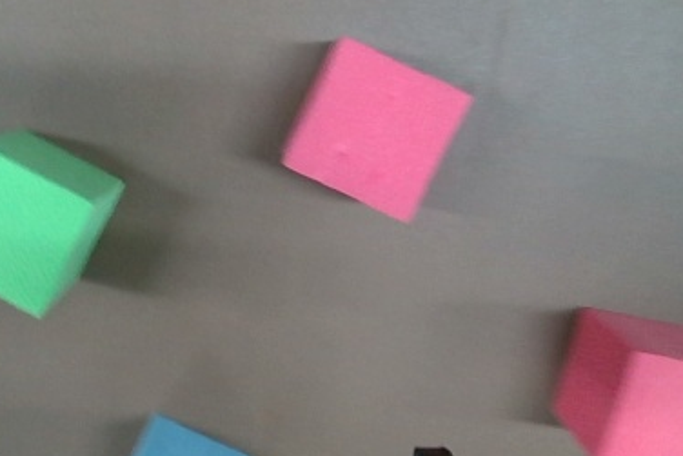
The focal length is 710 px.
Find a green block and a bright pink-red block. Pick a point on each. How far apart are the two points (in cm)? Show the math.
Green block: at (28, 208), depth ≈ 30.7 cm
Bright pink-red block: at (376, 126), depth ≈ 29.5 cm
Offset in the image plane ≈ 15.4 cm
Depth offset = 30.7 - 29.5 = 1.2 cm
Distance = √(offset in the image plane² + depth offset²) = √(15.4² + 1.2²) = 15.4 cm
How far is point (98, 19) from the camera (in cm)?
35.1
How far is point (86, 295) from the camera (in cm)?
37.9
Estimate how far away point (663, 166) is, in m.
0.35
